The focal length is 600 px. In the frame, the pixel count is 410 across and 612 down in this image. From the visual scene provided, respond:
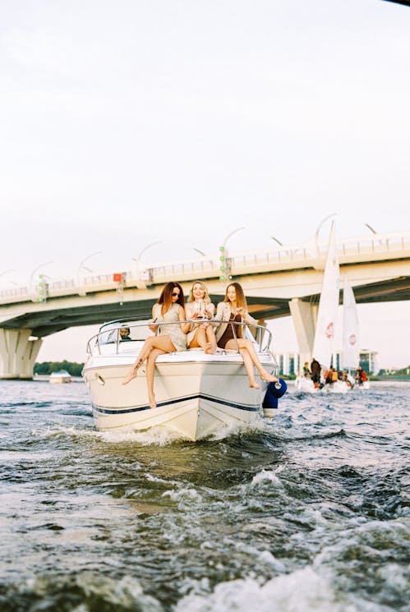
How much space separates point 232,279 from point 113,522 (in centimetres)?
4441

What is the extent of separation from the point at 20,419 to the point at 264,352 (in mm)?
6495

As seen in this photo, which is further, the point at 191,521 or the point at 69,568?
the point at 191,521

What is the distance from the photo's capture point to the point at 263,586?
2987 mm

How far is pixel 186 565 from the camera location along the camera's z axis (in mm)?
3298

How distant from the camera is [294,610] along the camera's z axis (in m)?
2.73

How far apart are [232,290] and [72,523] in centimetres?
508

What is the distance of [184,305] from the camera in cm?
870

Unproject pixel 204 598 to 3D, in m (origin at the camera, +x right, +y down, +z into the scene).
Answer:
(0.00, 1.38, 2.86)

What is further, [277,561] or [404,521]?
[404,521]

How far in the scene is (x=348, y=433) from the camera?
10.9 meters

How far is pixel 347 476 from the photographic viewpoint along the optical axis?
6299mm

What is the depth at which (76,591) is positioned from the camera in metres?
2.89

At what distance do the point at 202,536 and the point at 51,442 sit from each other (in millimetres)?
5614

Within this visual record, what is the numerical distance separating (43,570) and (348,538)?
74.8 inches

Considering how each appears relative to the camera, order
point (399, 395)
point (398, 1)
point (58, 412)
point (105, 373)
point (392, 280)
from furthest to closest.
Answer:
point (392, 280) → point (399, 395) → point (58, 412) → point (105, 373) → point (398, 1)

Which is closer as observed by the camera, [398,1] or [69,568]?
[69,568]

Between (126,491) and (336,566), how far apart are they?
243cm

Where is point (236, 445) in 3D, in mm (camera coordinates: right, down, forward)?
(418, 1870, 8084)

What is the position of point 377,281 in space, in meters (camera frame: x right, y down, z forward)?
(12.02, -1.72, 42.09)

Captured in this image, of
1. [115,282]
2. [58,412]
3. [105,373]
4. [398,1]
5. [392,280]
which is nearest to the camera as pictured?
[398,1]

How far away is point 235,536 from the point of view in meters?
3.85

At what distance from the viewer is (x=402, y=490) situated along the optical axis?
5.45 m
